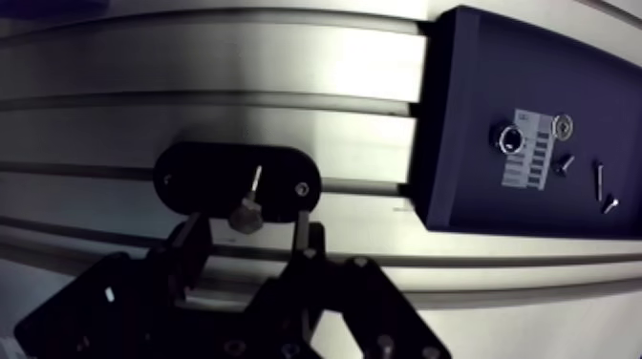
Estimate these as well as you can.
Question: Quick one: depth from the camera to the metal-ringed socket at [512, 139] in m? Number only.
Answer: 0.197

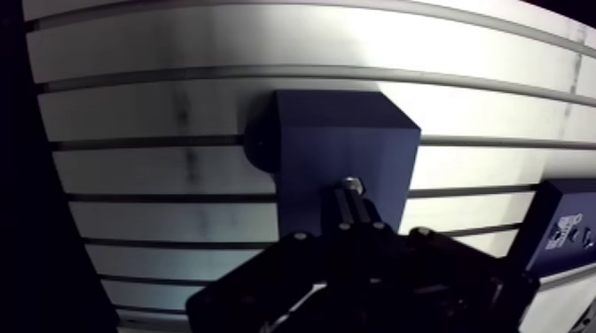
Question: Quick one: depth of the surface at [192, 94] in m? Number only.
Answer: 0.223

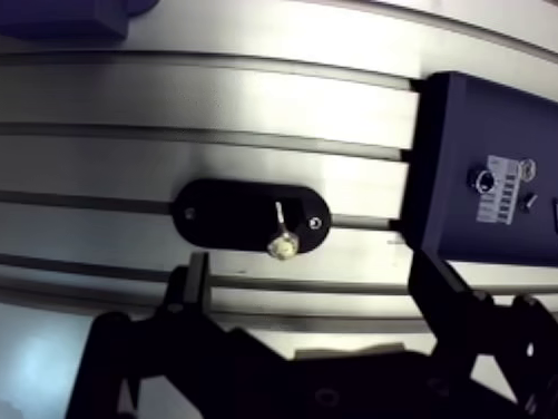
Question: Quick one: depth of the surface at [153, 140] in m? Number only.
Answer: 0.268

